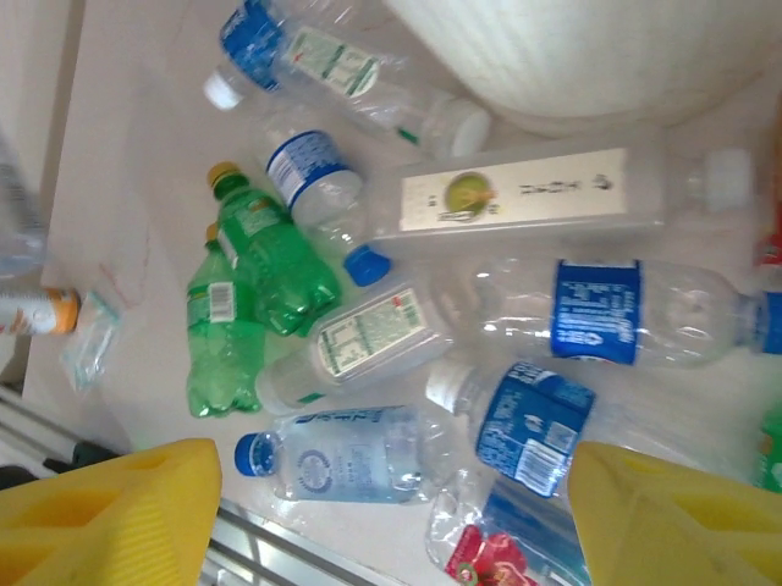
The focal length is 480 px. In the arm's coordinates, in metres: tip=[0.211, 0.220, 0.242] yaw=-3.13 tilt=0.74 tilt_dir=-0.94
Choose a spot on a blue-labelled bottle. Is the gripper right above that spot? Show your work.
Blue-labelled bottle: at (532, 427)
Where the gripper would land: (550, 393)
Error right in the picture ≈ -0.008 m
Error up in the picture ≈ -0.016 m
Picture right, in the arm's axes = (cos(yaw), sin(yaw)) = (cos(-3.13), sin(-3.13)) = (-1.000, -0.012)
Picture up, in the arm's axes = (-sin(yaw), cos(yaw)) = (0.012, -1.000)
Move = error right × picture right + error up × picture up = -0.008 × (-1.000, -0.012) + (-0.016) × (0.012, -1.000) = (0.008, 0.016) m
New position = tip + move = (0.211, 0.220) + (0.008, 0.016) = (0.219, 0.236) m
Length of the move = √(0.008² + 0.016²) = 0.018 m
Lined up (within 0.02 m)? 0.018 < 0.02, so yes
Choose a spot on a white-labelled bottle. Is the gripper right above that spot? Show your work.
White-labelled bottle: at (367, 342)
Where the gripper would land: (550, 393)
Error right in the picture ≈ -0.107 m
Error up in the picture ≈ 0.026 m
Picture right, in the arm's axes = (cos(yaw), sin(yaw)) = (cos(-3.13), sin(-3.13)) = (-1.000, -0.012)
Picture up, in the arm's axes = (-sin(yaw), cos(yaw)) = (0.012, -1.000)
Move = error right × picture right + error up × picture up = -0.107 × (-1.000, -0.012) + 0.026 × (0.012, -1.000) = (0.107, -0.025) m
New position = tip + move = (0.211, 0.220) + (0.107, -0.025) = (0.318, 0.195) m
Length of the move = √(0.107² + (-0.025)²) = 0.110 m
Lined up (within 0.02 m)? 0.110 ≥ 0.02, so no
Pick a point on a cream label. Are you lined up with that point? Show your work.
Cream label: at (526, 189)
Where the gripper would land: (550, 393)
Error right in the picture ≈ -0.009 m
Error up in the picture ≈ 0.108 m
Picture right, in the arm's axes = (cos(yaw), sin(yaw)) = (cos(-3.13), sin(-3.13)) = (-1.000, -0.012)
Picture up, in the arm's axes = (-sin(yaw), cos(yaw)) = (0.012, -1.000)
Move = error right × picture right + error up × picture up = -0.009 × (-1.000, -0.012) + 0.108 × (0.012, -1.000) = (0.010, -0.108) m
New position = tip + move = (0.211, 0.220) + (0.010, -0.108) = (0.221, 0.112) m
Length of the move = √(0.010² + (-0.108)²) = 0.108 m
Lined up (within 0.02 m)? 0.108 ≥ 0.02, so no
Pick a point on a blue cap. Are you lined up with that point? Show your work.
Blue cap: at (254, 454)
Where the gripper would land: (550, 393)
Error right in the picture ≈ -0.212 m
Error up in the picture ≈ -0.056 m
Picture right, in the arm's axes = (cos(yaw), sin(yaw)) = (cos(-3.13), sin(-3.13)) = (-1.000, -0.012)
Picture up, in the arm's axes = (-sin(yaw), cos(yaw)) = (0.012, -1.000)
Move = error right × picture right + error up × picture up = -0.212 × (-1.000, -0.012) + (-0.056) × (0.012, -1.000) = (0.211, 0.059) m
New position = tip + move = (0.211, 0.220) + (0.211, 0.059) = (0.422, 0.279) m
Length of the move = √(0.211² + 0.059²) = 0.219 m
Lined up (within 0.02 m)? 0.219 ≥ 0.02, so no
